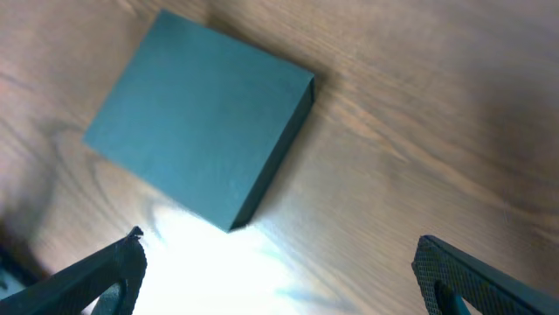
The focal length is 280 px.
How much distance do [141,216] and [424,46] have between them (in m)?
0.430

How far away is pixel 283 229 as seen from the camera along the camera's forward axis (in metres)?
0.348

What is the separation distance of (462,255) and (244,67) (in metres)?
0.266

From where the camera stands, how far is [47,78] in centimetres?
43.6

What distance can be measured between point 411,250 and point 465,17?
300mm

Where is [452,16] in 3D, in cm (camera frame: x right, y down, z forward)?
(22.7, -18.0, 36.2)

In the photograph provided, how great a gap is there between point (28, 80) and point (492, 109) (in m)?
0.659

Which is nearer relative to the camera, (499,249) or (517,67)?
(499,249)

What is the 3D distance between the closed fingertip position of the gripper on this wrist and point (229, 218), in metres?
0.186

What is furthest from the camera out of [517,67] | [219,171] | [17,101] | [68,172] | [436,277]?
[17,101]

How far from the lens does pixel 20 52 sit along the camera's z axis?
451 mm

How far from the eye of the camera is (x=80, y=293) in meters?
0.066

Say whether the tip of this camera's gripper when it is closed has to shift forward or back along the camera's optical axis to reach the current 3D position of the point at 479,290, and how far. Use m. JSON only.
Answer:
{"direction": "back", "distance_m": 0.029}

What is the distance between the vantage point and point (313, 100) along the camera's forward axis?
34.7 centimetres

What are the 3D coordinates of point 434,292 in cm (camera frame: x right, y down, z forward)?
(4.7, 4.0, 8.3)

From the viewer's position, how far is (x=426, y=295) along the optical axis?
0.288 ft

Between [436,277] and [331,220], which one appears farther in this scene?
[331,220]

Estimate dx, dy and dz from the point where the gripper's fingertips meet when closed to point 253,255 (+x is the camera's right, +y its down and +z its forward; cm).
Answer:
(-2.8, 8.7, 25.3)

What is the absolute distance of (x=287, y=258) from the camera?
0.342 metres

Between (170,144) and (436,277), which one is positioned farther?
(170,144)

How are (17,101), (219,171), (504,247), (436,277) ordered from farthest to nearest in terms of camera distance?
(17,101)
(504,247)
(219,171)
(436,277)

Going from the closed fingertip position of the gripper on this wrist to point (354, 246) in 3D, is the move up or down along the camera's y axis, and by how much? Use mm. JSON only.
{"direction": "down", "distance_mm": 71}

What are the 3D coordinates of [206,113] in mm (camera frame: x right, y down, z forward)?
(-73, -45, 296)

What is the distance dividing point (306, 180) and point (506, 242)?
0.231m

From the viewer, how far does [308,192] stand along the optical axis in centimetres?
35.1

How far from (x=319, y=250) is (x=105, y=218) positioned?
0.950 ft

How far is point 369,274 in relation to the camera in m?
0.325
